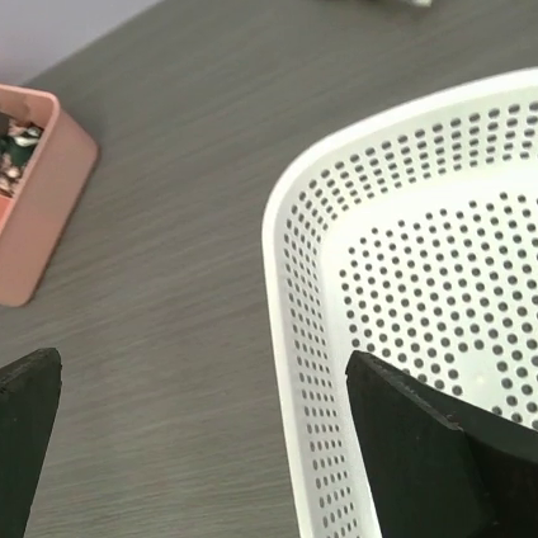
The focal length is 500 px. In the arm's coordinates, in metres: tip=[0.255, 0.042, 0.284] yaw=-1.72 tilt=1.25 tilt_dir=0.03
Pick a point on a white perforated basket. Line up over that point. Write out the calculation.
White perforated basket: at (438, 237)
Going straight down, the gripper lands at: (370, 430)
Offset right in the picture: about 0.068 m
Offset up in the picture: about 0.143 m
Picture right, in the arm's axes = (cos(yaw), sin(yaw)) = (cos(-1.72), sin(-1.72)) = (-0.149, -0.989)
Picture up, in the arm's axes = (-sin(yaw), cos(yaw)) = (0.989, -0.149)
Move = offset right * picture right + offset up * picture up = 0.068 * (-0.149, -0.989) + 0.143 * (0.989, -0.149) = (0.131, -0.089) m
New position = tip + move = (0.255, 0.042) + (0.131, -0.089) = (0.386, -0.047) m
Distance to move = sqrt(0.131^2 + (-0.089)^2) = 0.158 m
Lined up already (within 0.02 m)? 0.158 >= 0.02, so no
